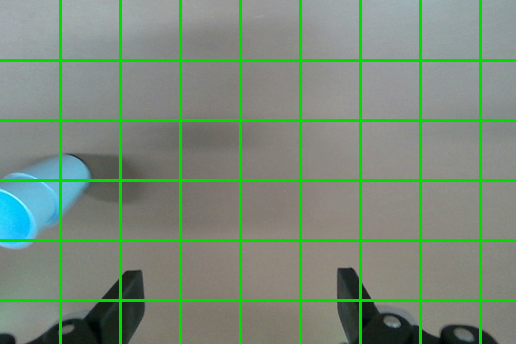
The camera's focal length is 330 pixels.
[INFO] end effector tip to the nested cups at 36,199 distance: 32.8 cm
